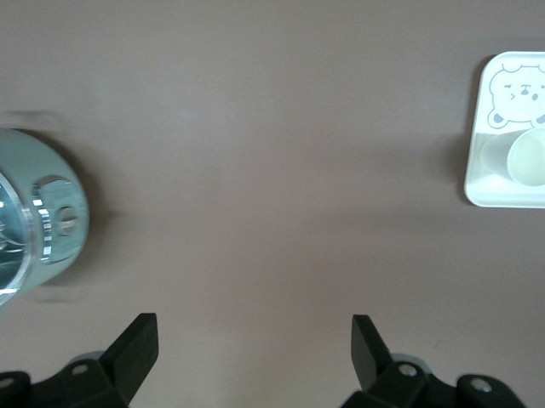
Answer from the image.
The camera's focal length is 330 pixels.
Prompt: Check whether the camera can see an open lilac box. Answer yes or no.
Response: no

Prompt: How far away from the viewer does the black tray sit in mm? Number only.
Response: can't see any black tray

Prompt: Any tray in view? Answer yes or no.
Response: yes

